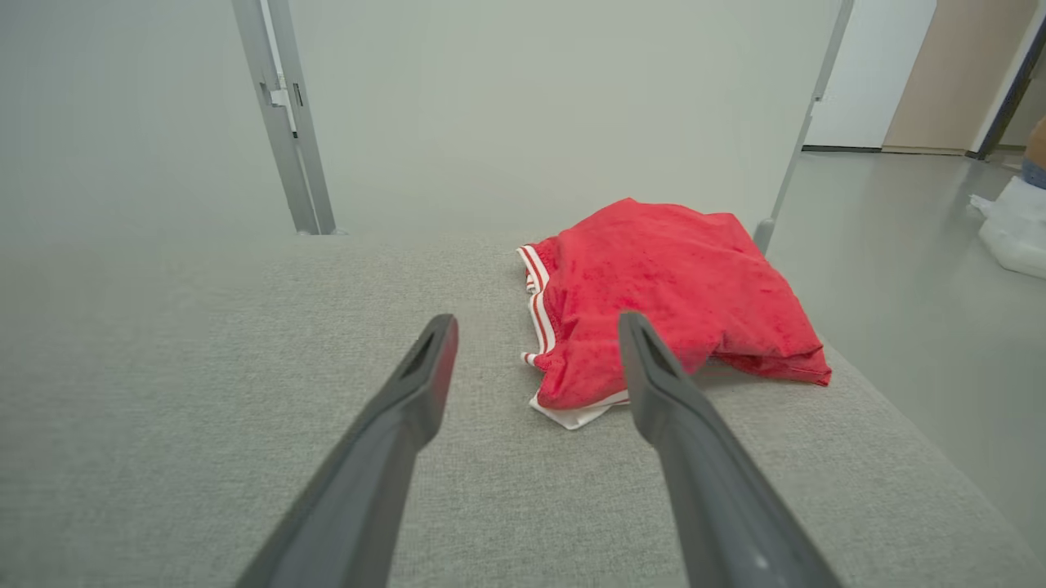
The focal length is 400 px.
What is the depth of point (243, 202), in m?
0.752
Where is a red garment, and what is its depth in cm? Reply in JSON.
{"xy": [663, 260], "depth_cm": 28.2}
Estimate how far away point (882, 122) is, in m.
2.808
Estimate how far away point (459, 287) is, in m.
0.363
